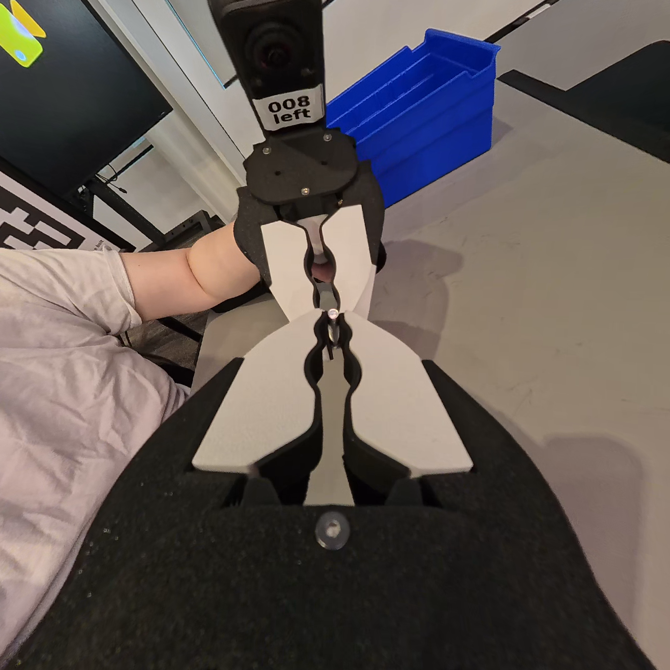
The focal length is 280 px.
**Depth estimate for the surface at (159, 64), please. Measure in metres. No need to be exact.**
1.84 metres.

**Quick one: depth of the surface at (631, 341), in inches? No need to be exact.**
8 inches.

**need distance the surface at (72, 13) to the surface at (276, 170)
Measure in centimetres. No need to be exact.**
163 centimetres.

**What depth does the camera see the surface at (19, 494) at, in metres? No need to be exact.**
0.27 metres.

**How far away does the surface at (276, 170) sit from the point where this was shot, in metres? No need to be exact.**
0.18 metres.

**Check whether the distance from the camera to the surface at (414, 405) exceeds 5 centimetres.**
Yes.

